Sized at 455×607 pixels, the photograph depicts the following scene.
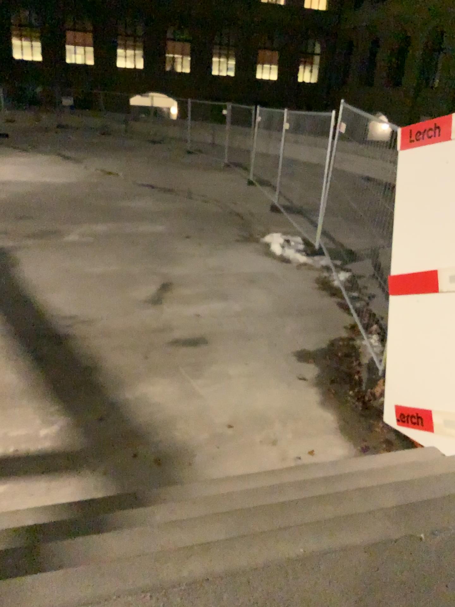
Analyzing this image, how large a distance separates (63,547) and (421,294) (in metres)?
2.58

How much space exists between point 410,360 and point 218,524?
6.34ft

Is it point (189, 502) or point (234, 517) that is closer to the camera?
point (234, 517)

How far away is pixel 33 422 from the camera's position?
11.6 feet

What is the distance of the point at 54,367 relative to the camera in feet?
13.7

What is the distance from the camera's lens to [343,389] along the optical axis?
419cm

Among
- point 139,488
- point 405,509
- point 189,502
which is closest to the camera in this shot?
point 405,509

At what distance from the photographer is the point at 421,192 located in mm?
3309

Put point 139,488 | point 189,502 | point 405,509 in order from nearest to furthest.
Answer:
point 405,509 < point 189,502 < point 139,488

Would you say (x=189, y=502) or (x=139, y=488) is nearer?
(x=189, y=502)

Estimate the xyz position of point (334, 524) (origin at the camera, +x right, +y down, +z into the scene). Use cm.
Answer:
(43, 91, 204)

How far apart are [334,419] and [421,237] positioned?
4.81 ft

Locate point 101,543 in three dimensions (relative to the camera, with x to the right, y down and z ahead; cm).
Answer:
(-51, 102, 210)

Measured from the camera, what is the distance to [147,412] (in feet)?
12.3

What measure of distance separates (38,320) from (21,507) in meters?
2.57

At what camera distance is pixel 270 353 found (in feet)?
15.5

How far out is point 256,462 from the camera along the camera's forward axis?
3.27m

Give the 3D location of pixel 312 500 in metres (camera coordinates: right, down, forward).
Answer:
(0.41, 0.96, 2.40)

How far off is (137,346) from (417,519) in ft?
10.1

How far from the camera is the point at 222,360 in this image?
4.53m

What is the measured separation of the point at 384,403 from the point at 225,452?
1.21 m

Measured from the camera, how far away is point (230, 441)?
3.50 metres
